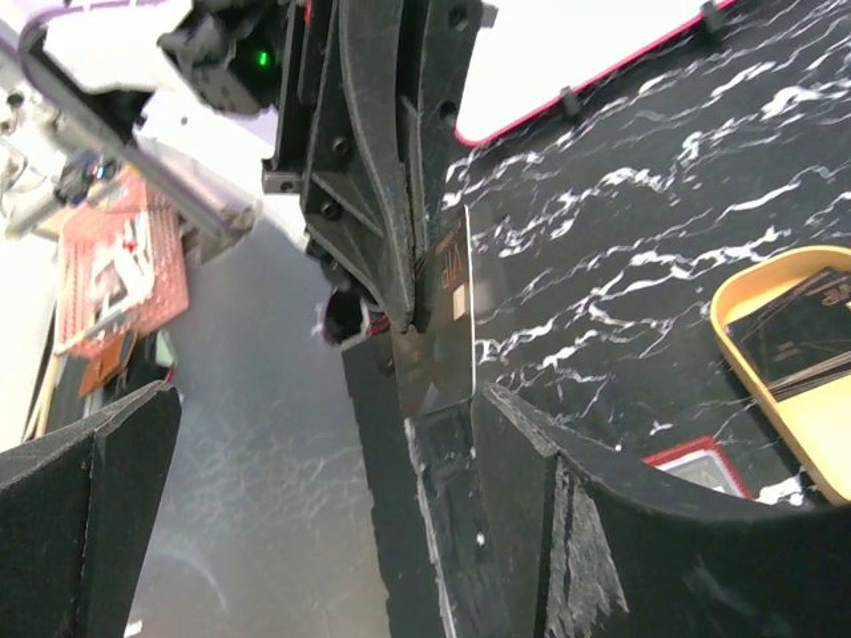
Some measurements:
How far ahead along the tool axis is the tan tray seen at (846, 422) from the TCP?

10.6 centimeters from the fingertips.

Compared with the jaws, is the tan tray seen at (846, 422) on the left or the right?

Pretty sure it's right.

